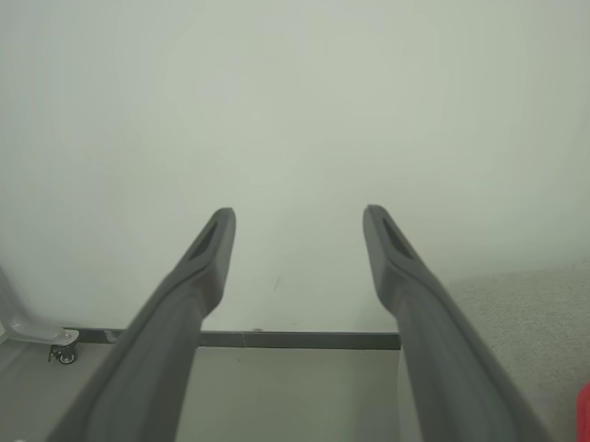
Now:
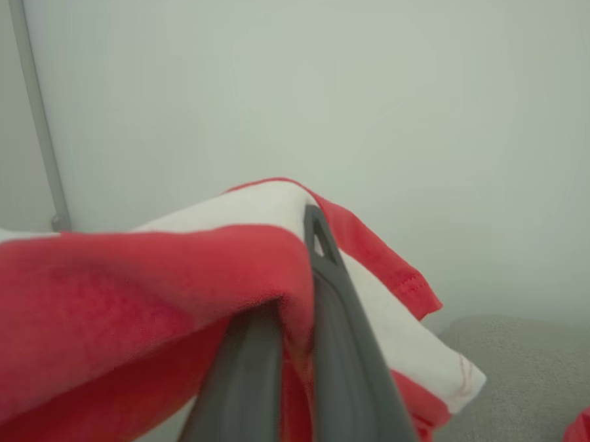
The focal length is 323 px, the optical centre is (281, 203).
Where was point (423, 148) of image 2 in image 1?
[362, 114]
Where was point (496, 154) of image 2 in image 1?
[438, 105]
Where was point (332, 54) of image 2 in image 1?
[241, 29]
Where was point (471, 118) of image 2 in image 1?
[404, 71]
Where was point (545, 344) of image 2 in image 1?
[531, 297]
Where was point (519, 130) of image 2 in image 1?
[456, 74]
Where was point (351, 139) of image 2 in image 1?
[285, 120]
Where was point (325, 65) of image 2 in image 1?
[237, 43]
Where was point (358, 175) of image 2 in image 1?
[301, 157]
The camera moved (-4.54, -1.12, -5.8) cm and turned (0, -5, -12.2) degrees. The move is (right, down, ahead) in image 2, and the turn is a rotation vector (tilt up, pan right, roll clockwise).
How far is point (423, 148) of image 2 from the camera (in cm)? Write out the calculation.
Match in image 1: (362, 114)
Lens distortion: small
Corrected for the turn = (362, 114) rotated by (0, 5, 12.2) degrees = (410, 134)
Parallax in y = 134 - 148 = -14 px
Pixels from centre = 134 - 203 = -69 px
Depth = (focal length × move down - pixels from centre × move ahead) / parallax = (323 × (-1.12) - (-69) × (-5.8)) / (-14) = (-361.76 - 400.2) / (-14) = -761.96 / (-14) = 54.4 cm
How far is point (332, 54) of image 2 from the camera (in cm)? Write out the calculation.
Match in image 1: (241, 29)
Lens distortion: small
Corrected for the turn = (241, 29) rotated by (0, 5, 12.2) degrees = (307, 28)
Parallax in y = 28 - 54 = -26 px
Pixels from centre = 28 - 203 = -175 px
Depth = (focal length × move down - pixels from centre × move ahead) / parallax = (323 × (-1.12) - (-175) × (-5.8)) / (-26) = (-361.76 - 1015) / (-26) = -1376.76 / (-26) = 53.0 cm
